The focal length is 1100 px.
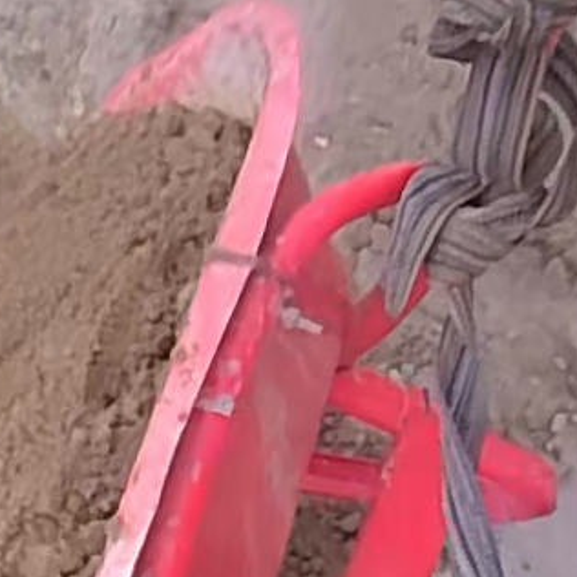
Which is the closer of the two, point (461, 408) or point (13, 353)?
point (461, 408)

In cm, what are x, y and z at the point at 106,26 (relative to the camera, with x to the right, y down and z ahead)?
(-28.2, -40.9, 182.1)

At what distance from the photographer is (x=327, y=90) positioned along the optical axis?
1.652 m

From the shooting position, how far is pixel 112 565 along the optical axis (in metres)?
0.478

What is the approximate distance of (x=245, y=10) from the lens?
1700mm

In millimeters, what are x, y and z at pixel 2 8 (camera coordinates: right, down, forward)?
(-439, -430, 1810)

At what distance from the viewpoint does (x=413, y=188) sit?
0.563 meters

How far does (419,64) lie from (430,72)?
2.2 centimetres

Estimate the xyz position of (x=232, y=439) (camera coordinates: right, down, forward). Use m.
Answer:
(-0.031, 0.084, 0.614)

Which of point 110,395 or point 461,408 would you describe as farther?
point 110,395

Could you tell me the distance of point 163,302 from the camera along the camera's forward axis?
2.090 ft

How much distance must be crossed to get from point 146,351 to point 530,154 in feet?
0.770

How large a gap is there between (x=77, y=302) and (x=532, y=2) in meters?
0.306

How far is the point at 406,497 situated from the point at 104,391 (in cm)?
30.6

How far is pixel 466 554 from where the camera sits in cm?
45.9

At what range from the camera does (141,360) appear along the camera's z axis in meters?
0.617

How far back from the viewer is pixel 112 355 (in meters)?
0.617

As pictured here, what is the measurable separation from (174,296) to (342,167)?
1027mm

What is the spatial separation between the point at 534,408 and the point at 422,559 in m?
0.722

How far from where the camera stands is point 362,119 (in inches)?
64.70
